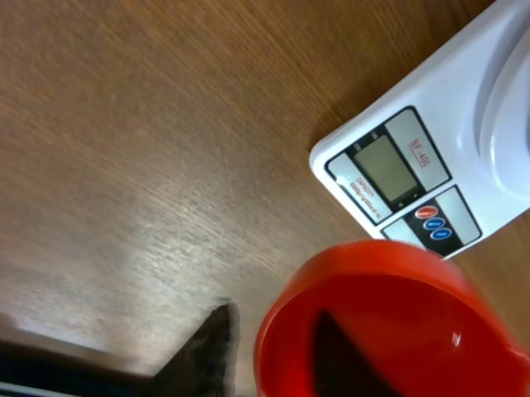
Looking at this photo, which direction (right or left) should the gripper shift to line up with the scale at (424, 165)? right
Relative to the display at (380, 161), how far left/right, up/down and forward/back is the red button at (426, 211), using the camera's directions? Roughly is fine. 4 centimeters to the right / 3 centimeters down / 3 centimeters forward
